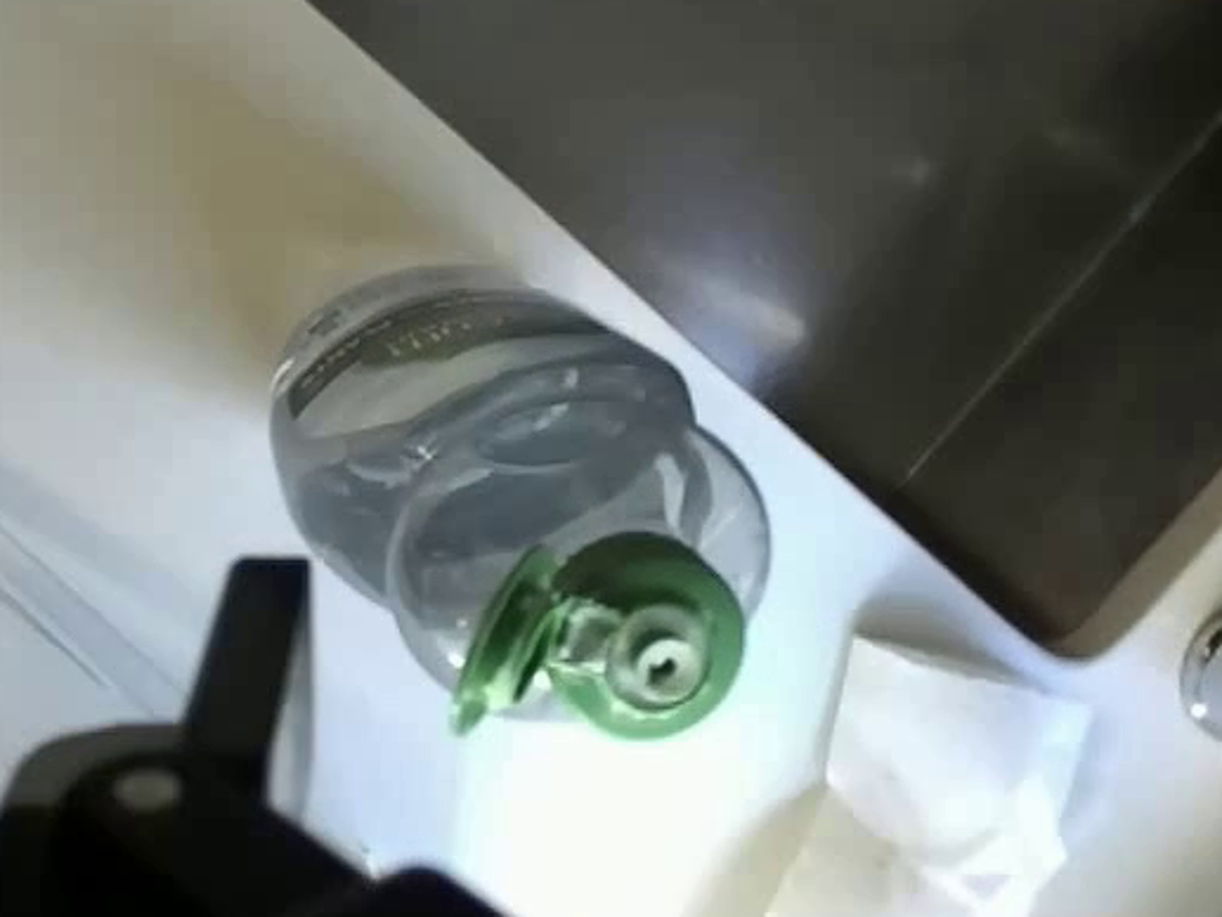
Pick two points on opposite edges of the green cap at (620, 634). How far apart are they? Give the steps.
Physical size: about 3.9 cm
Endpoints: (476, 629), (743, 640)
Size in pixels = sqrt((743 - 476)^2 + (640 - 629)^2) = 267 px
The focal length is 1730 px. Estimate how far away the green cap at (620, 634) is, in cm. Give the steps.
Distance = focal length * physical size / size in pixels = 1730 * 3.9 / 267 = 25.3 cm
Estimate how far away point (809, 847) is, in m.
0.512
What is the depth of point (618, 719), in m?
0.249
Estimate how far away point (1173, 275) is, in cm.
65.9
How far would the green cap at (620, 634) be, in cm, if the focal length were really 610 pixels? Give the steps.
Distance = focal length * physical size / size in pixels = 610 * 3.9 / 267 = 8.9 cm
